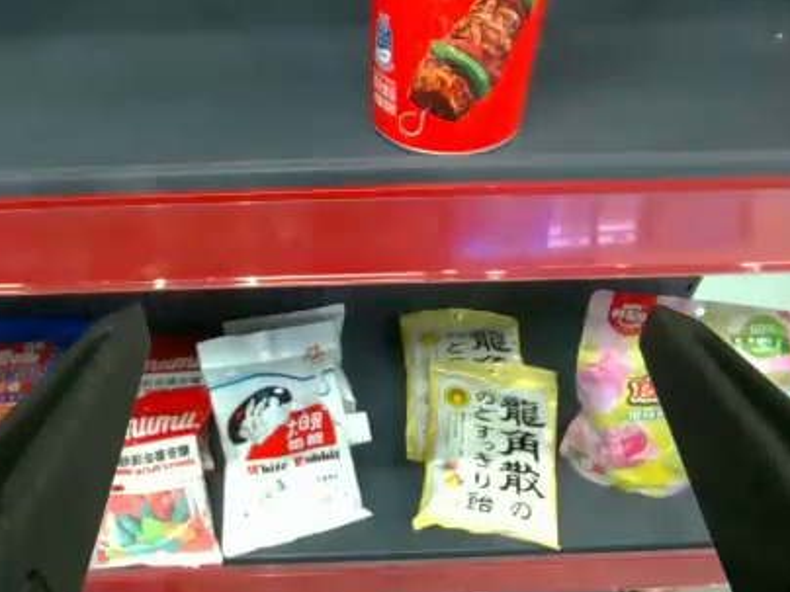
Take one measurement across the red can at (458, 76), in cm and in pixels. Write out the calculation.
True span ≈ 6.1 cm
Edges: (372, 76), (528, 76)
Span in the image = 528 - 372 = 156 px
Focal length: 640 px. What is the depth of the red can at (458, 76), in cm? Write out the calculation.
Depth = focal length · true span / span in the image = 640 · 6.1 / 156 = 25.0 cm
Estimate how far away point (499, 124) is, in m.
0.256
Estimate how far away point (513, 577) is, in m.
0.601
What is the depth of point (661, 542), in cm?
59.6
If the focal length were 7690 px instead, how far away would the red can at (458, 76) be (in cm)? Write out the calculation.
Depth = focal length · true span / span in the image = 7690 · 6.1 / 156 = 300.7 cm
